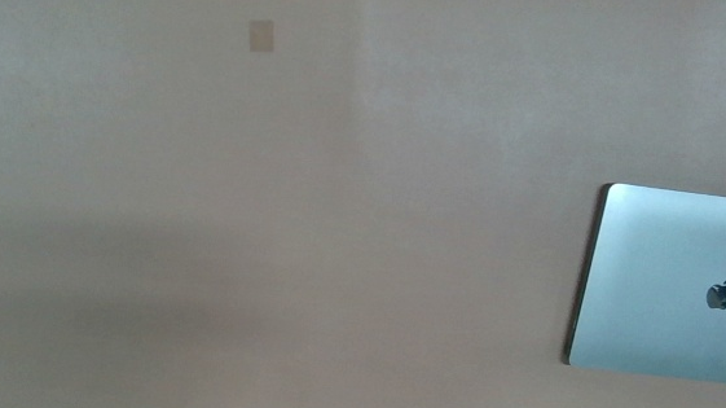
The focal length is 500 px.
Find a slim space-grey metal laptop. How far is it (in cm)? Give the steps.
Position in the image: (656, 315)
Opposite edges: (651, 373), (670, 191)
Span in the image = sqrt((670 - 651)^2 + (373 - 191)^2) = 183 px
Physical span: about 20.9 cm
Depth = focal length * physical span / span in the image = 500 * 20.9 / 183 = 57.1 cm
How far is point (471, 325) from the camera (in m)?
0.569
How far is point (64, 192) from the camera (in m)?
0.529
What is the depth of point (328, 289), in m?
0.557
